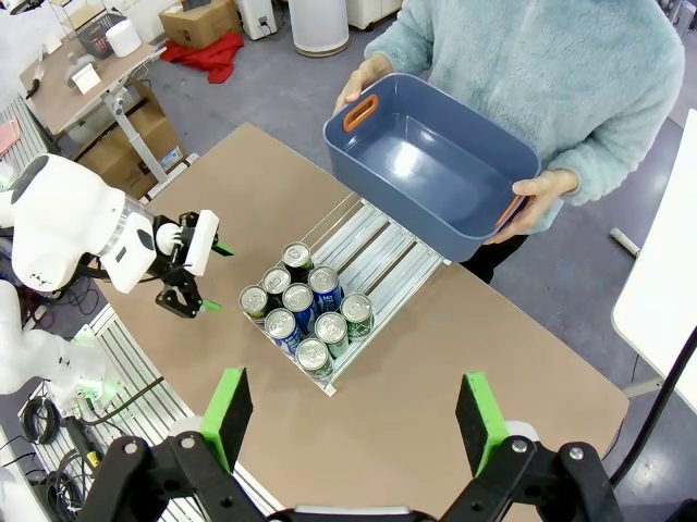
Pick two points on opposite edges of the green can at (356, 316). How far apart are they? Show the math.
Real span: about 4.4 cm
Opposite edges: (346, 320), (373, 312)
Span in the image = sqrt((373 - 346)^2 + (320 - 312)^2) = 28 px
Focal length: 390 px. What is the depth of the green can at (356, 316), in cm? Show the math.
Distance from the camera = focal length * real span / span in the image = 390 * 4.4 / 28 = 61.3 cm
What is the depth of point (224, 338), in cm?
77.2
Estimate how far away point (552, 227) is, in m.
1.858
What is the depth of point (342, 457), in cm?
66.3
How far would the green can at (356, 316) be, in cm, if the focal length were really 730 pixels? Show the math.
Distance from the camera = focal length * real span / span in the image = 730 * 4.4 / 28 = 114.7 cm
